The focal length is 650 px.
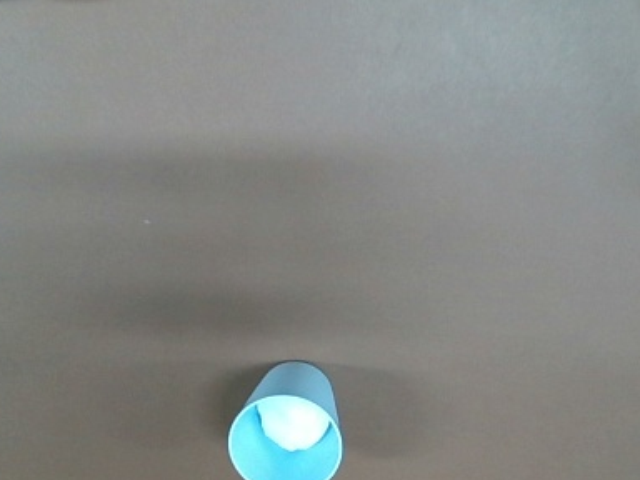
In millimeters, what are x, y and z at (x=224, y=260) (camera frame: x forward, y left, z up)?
(479, 71, -16)

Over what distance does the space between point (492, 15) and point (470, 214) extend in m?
0.129

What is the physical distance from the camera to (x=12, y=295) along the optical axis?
496 millimetres

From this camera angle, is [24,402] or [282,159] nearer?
[282,159]

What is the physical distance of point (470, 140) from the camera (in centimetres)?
44.8

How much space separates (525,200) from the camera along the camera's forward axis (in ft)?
1.490

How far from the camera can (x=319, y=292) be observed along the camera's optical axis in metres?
0.480

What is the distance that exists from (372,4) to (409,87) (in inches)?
2.26

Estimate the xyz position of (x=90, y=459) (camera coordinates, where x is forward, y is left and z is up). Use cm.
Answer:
(52.6, 19.2, -18.4)

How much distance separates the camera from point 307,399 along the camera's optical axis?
422mm

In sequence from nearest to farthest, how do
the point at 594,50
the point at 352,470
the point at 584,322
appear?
the point at 594,50 < the point at 584,322 < the point at 352,470

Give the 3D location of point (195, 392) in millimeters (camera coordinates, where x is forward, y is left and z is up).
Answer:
(506, 99, -122)

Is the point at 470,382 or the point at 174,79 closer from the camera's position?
the point at 174,79

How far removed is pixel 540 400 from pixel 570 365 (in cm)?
3.6

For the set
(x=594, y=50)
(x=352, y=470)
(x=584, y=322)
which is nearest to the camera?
(x=594, y=50)

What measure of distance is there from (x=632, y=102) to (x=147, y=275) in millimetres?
361

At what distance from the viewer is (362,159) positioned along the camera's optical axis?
0.456 metres

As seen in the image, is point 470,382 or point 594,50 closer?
point 594,50

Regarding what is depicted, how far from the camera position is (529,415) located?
1.607 ft

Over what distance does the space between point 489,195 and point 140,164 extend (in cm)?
24.7

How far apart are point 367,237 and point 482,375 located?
0.459 feet

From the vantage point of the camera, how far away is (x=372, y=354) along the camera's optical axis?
488 mm

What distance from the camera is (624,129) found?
439mm
